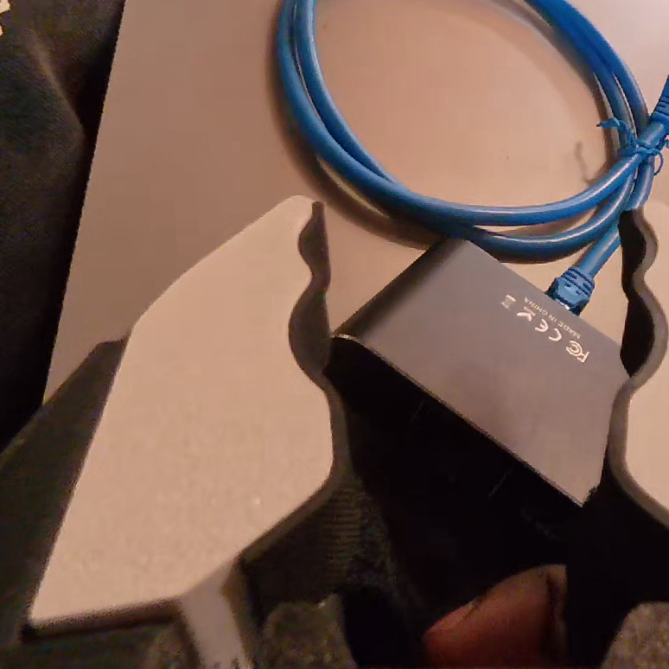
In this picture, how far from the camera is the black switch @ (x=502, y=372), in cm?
About 15.8 centimetres.

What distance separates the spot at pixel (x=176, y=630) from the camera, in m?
0.069 metres from the camera.

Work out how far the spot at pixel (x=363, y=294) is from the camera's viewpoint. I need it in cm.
Approximately 19.4 centimetres.

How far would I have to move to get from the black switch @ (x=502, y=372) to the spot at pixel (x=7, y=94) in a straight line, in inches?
I'd say 5.4 inches.

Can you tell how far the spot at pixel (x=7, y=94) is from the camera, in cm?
I'd estimate 18.4 centimetres.

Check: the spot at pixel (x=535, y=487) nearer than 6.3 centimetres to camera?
no

